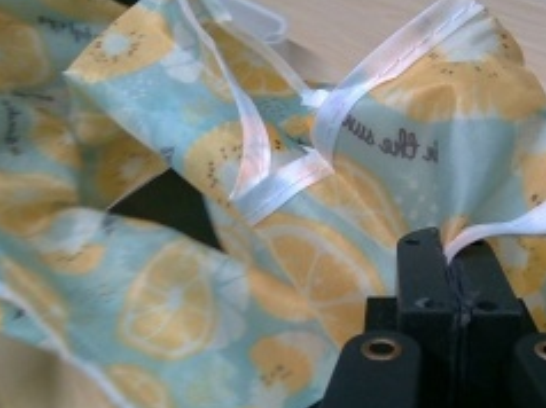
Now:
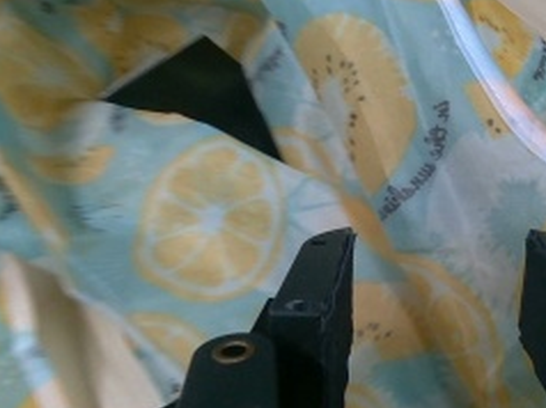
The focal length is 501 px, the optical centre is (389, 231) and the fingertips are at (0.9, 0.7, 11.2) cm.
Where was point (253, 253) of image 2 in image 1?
[202, 321]
